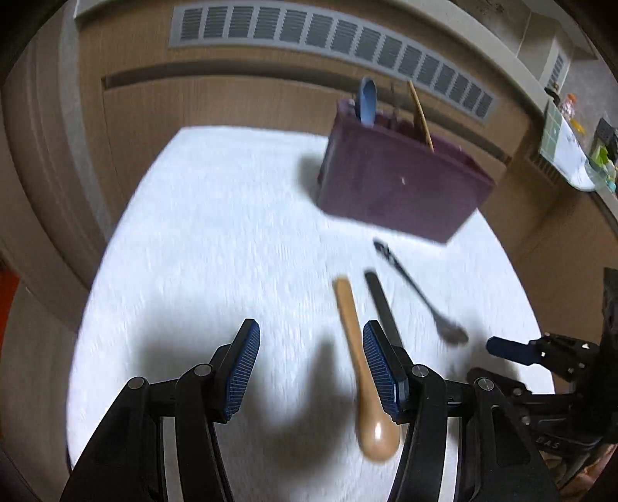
Prompt: What depth does the camera see point (302, 355) at?
[1] 15 centimeters
[2] 4 centimeters
[3] 28 centimeters
[4] 8 centimeters
Response: 1

Prompt: Is the distance from the camera to point (261, 195) smaller than the distance from the camera to the caddy at (398, 185)?
[1] No
[2] Yes
Response: 1

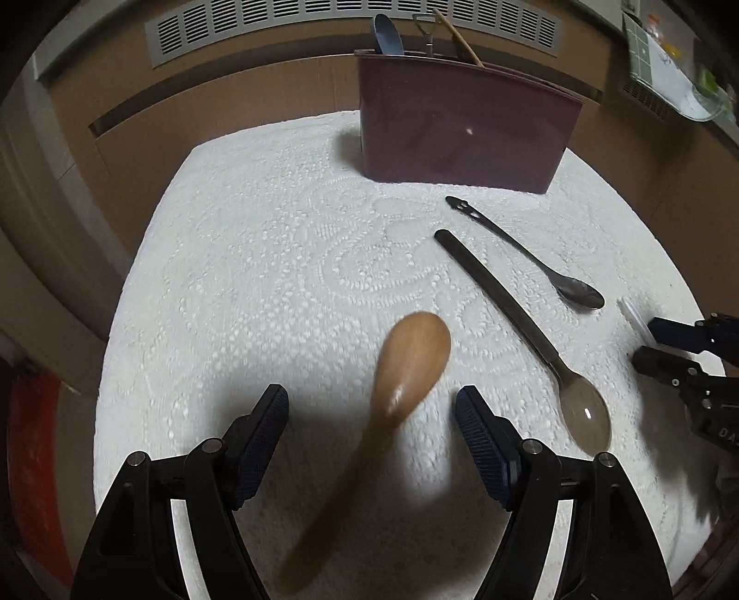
Prompt: What depth does the camera see the wooden spoon at (407, 365) at?
[1] 6 centimeters
[2] 3 centimeters
[3] 12 centimeters
Response: 3

Prompt: Is the distance from the camera to point (599, 237) smaller than the distance from the camera to point (136, 359)?
[1] Yes
[2] No
Response: 2

